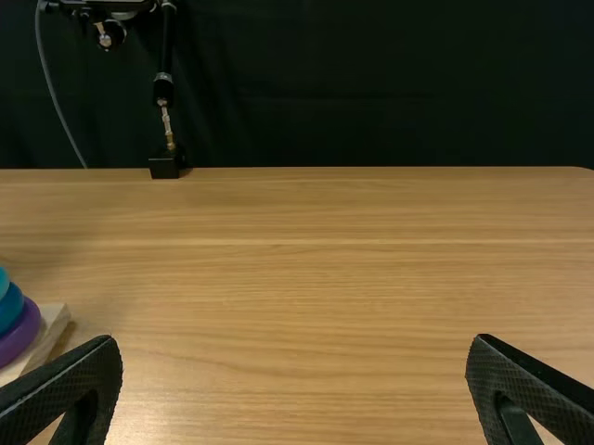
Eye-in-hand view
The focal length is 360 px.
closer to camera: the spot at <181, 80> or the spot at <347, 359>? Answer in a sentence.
The spot at <347, 359> is closest.

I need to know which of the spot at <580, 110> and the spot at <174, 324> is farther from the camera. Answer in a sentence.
I'd go with the spot at <580, 110>.

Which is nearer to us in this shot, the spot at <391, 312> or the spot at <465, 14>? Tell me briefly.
Looks like the spot at <391, 312>.

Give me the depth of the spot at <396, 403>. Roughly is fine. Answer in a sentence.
I'd say 246mm.

